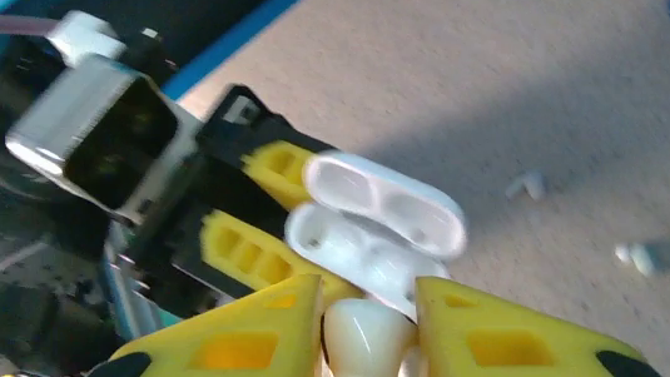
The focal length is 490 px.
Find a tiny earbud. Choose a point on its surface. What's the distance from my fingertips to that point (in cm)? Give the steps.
Where the fingertips would meet: pixel (369, 301), depth ≈ 9.3 cm
Tiny earbud: pixel (361, 337), depth ≈ 8.6 cm
Ahead = object depth − fingertip depth = 8.6 − 9.3 = -0.7 cm
Right of the fingertips ≈ -0.2 cm
Down from the fingertips ≈ 0.4 cm
Distance = √(ahead² + right² + down²) = √((-0.7)² + (-0.2)² + 0.4²) = 0.8 cm
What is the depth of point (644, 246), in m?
0.330
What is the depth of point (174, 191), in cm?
20.2
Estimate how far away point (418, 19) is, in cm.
57.6
